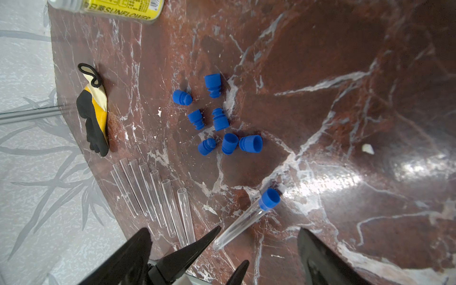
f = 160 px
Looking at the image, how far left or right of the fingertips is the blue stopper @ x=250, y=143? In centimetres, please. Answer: Right: 2.4 cm
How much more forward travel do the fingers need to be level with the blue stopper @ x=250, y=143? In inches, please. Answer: 2.7 in
